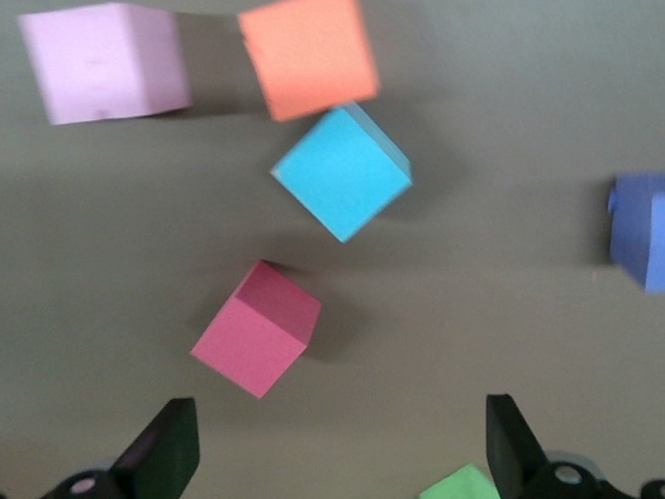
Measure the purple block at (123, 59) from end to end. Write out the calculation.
True span ~ 8.6 cm
Endpoints: (36, 72), (181, 52)
Span in pixels = sqrt((181 - 36)**2 + (72 - 52)**2) = 146 px
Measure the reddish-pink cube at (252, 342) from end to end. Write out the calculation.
True span ~ 8.2 cm
Endpoints: (227, 378), (294, 285)
Span in pixels = sqrt((294 - 227)**2 + (378 - 285)**2) = 115 px
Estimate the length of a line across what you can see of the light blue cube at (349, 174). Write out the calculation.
True span ~ 6.3 cm
Endpoints: (307, 132), (383, 208)
Span in pixels = sqrt((383 - 307)**2 + (208 - 132)**2) = 107 px
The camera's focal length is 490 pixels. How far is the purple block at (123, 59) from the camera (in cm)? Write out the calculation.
Depth = focal length * true span / span in pixels = 490 * 8.6 / 146 = 28.9 cm
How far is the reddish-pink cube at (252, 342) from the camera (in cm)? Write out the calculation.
Depth = focal length * true span / span in pixels = 490 * 8.2 / 115 = 34.9 cm
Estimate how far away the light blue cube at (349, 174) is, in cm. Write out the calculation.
Depth = focal length * true span / span in pixels = 490 * 6.3 / 107 = 28.9 cm
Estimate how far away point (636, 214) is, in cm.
30.5
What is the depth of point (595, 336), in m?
0.377
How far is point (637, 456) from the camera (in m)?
0.411
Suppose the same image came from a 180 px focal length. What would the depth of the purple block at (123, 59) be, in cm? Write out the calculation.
Depth = focal length * true span / span in pixels = 180 * 8.6 / 146 = 10.6 cm
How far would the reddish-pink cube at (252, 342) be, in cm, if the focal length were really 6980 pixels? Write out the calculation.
Depth = focal length * true span / span in pixels = 6980 * 8.2 / 115 = 497.7 cm
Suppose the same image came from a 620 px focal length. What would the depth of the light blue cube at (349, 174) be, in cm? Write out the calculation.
Depth = focal length * true span / span in pixels = 620 * 6.3 / 107 = 36.5 cm
